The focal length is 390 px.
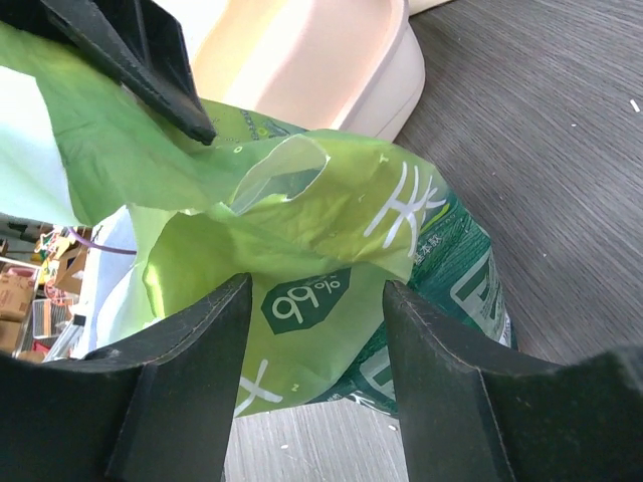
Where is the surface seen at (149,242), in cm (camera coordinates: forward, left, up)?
(13.1, 5.8, -0.1)

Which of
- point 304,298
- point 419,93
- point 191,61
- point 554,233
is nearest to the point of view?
point 304,298

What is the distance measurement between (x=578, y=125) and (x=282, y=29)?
33.5cm

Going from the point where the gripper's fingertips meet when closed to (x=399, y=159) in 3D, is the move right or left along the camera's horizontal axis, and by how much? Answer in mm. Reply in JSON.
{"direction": "right", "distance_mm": 32}

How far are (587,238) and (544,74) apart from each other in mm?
134

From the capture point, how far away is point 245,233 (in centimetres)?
13.7

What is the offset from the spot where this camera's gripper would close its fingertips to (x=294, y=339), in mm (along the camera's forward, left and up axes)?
(9, 9, -22)

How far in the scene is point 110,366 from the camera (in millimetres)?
65

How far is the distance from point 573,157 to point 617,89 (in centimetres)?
4.8

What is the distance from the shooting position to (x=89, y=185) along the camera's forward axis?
0.395 feet

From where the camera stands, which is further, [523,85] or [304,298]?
[523,85]

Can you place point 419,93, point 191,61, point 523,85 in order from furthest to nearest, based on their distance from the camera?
point 191,61 → point 419,93 → point 523,85

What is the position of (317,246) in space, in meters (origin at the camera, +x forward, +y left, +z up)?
(0.141, 0.002, -0.002)

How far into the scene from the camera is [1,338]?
299.4cm

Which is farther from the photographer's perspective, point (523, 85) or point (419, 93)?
point (419, 93)

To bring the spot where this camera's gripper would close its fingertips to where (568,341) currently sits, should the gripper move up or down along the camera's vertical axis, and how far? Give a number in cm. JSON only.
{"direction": "down", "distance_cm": 4.0}

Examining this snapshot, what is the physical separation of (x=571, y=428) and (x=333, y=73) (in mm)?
302

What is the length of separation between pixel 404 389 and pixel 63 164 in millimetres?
121

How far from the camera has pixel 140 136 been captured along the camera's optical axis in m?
0.141

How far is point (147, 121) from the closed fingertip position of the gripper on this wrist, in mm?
92

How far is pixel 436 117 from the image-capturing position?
1.150 feet

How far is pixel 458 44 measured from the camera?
14.16 inches

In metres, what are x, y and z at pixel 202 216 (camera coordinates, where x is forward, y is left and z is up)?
(0.134, 0.041, 0.008)

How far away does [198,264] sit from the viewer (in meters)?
0.139

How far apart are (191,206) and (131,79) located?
2.47 inches

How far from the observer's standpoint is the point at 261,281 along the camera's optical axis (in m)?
0.150

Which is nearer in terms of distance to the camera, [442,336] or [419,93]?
[442,336]
